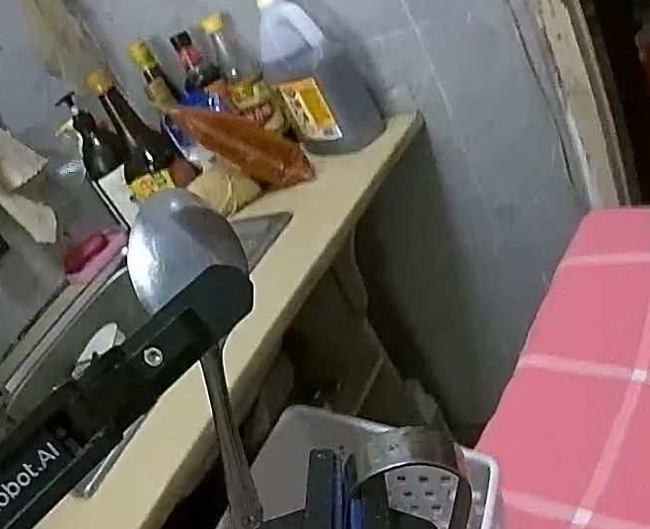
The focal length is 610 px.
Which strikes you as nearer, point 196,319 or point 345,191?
point 196,319

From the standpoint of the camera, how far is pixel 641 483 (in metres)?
0.296

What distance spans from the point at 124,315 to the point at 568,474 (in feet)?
2.412

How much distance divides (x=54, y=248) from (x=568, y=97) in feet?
2.697

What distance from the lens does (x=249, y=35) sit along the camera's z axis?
2.890 feet

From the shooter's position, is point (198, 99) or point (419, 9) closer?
point (419, 9)

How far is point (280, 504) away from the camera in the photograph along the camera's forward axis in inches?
8.34

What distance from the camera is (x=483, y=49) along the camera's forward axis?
29.27 inches

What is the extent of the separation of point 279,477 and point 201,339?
8.1 centimetres

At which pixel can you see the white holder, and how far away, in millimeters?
(488, 495), 196 millimeters

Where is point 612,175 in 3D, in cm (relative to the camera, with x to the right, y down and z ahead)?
(40.4, -13.2, 78.6)

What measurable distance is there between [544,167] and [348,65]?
30.9cm

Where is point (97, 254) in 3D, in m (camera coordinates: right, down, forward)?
(-0.379, -0.021, 0.964)

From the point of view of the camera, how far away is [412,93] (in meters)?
0.834

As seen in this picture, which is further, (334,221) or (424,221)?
(424,221)

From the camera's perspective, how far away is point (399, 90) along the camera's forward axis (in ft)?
2.756

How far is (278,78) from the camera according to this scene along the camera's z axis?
0.811 metres

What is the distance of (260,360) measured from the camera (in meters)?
0.566

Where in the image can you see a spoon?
[183, 249]
